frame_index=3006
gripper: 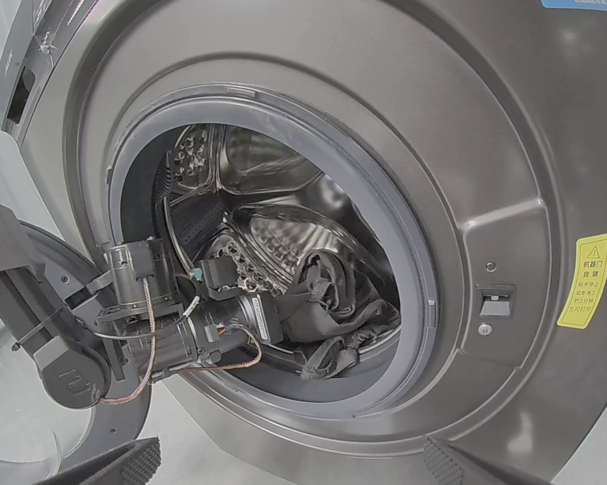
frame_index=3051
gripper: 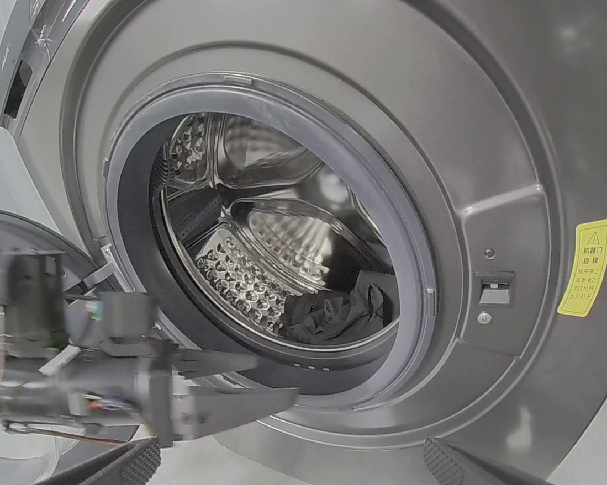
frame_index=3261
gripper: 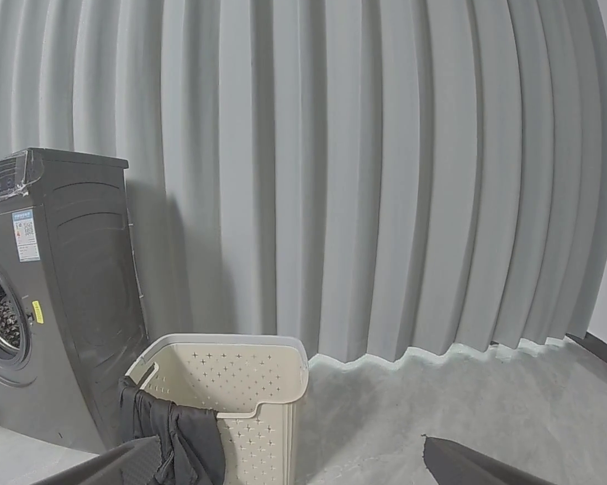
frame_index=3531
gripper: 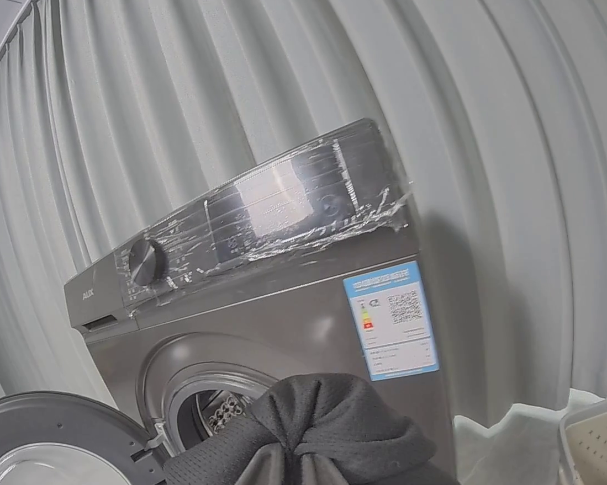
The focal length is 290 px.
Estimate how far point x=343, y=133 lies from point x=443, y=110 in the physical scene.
0.597 m
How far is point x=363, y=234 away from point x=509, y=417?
0.994 m
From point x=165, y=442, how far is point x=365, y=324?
0.463 m
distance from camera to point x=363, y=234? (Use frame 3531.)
0.251 m
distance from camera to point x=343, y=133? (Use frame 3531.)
0.253 m
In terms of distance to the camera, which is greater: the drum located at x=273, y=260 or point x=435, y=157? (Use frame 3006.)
the drum located at x=273, y=260
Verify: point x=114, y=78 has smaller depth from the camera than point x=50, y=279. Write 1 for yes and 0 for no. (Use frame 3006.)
1
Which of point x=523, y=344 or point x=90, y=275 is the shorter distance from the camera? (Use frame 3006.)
point x=523, y=344
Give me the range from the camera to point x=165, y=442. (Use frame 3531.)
0.418 m
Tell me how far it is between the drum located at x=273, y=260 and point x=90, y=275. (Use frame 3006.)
0.358 m
